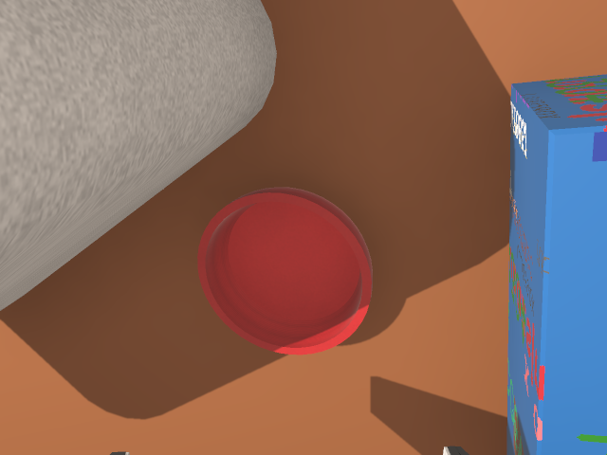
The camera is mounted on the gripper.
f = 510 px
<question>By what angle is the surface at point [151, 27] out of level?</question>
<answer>Roughly 90°.</answer>
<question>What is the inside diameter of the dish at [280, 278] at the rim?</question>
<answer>Roughly 5.3 centimetres.</answer>
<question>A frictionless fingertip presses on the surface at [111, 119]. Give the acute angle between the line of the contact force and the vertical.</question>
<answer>Roughly 90°.</answer>
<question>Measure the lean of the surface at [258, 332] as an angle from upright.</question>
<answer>Roughly 5°.</answer>
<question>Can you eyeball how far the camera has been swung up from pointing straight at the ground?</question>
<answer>Roughly 27°.</answer>
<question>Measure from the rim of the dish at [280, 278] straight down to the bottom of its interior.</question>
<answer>Roughly 1.3 centimetres.</answer>
